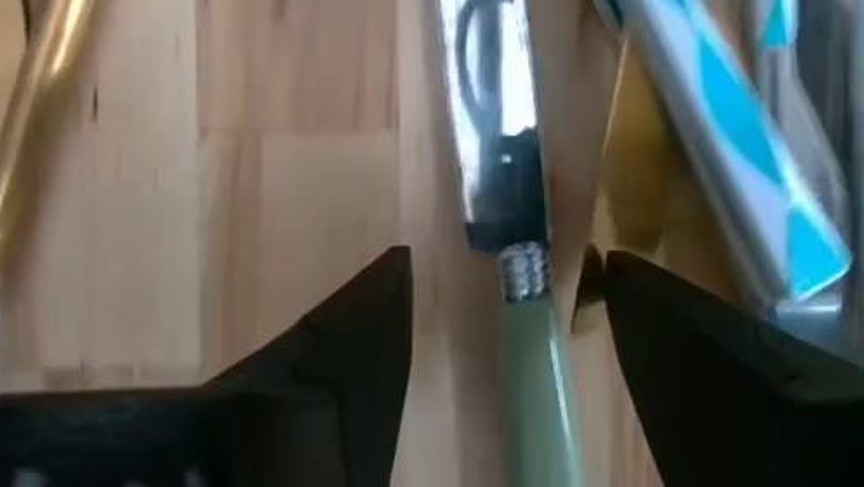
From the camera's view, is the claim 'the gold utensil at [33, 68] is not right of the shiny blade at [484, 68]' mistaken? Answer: no
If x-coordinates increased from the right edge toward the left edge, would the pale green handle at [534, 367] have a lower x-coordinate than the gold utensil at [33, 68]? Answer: yes
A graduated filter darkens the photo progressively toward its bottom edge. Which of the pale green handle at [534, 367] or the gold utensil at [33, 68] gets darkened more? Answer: the pale green handle
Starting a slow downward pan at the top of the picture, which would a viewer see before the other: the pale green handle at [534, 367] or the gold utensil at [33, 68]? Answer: the gold utensil
